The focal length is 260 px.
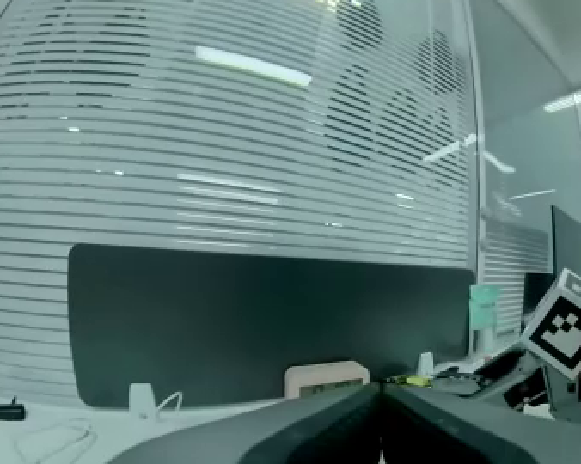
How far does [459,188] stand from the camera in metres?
0.62

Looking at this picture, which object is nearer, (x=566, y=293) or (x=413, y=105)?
(x=566, y=293)

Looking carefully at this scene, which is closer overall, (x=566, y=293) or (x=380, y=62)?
(x=566, y=293)

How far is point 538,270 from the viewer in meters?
0.69

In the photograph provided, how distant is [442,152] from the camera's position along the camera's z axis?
616 mm

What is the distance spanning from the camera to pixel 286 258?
0.41 m

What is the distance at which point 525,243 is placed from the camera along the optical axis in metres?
0.67

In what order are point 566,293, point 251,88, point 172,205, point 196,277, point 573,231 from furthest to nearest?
point 573,231
point 251,88
point 172,205
point 196,277
point 566,293

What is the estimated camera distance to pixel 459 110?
657mm

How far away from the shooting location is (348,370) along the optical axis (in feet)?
1.25

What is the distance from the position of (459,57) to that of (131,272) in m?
1.07

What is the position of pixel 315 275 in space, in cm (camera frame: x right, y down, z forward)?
(3.9, 7.2, 42.3)

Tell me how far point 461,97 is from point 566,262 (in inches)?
25.25

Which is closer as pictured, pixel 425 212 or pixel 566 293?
pixel 566 293

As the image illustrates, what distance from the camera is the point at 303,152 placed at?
1.685 feet

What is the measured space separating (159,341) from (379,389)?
36.5cm

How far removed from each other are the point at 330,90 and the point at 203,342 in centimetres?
54.7

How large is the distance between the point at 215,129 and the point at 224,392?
17.25 inches

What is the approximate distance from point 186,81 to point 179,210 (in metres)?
0.24

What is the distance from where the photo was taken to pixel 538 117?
0.80 meters

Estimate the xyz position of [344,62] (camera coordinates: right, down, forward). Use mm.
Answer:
(106, -408, 566)

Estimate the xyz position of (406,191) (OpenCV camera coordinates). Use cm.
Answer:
(26.8, -10.2, 57.0)

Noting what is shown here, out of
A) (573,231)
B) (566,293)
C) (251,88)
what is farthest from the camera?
(573,231)
